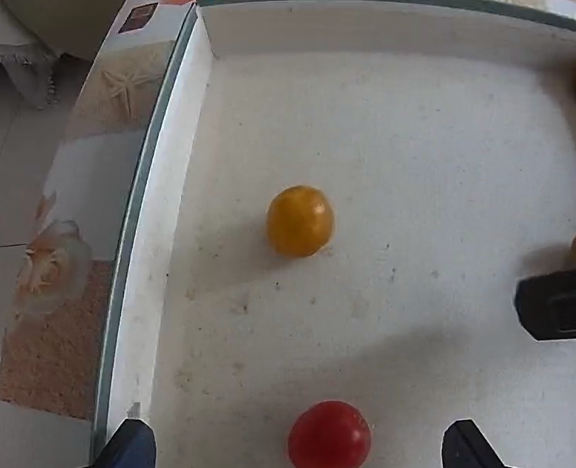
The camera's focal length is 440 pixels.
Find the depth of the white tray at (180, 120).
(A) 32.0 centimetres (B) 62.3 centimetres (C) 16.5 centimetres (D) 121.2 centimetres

(C) 16.5 centimetres

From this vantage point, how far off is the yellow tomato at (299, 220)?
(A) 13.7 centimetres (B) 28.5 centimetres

(A) 13.7 centimetres

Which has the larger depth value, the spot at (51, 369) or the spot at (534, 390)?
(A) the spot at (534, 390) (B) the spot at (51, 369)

(B) the spot at (51, 369)

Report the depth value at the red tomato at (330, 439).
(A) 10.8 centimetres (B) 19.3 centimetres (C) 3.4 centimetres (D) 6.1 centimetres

(A) 10.8 centimetres

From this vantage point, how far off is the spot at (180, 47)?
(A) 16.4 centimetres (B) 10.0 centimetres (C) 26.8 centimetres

(A) 16.4 centimetres

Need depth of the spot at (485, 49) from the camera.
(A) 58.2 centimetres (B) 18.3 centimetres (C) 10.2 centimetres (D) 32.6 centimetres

(B) 18.3 centimetres

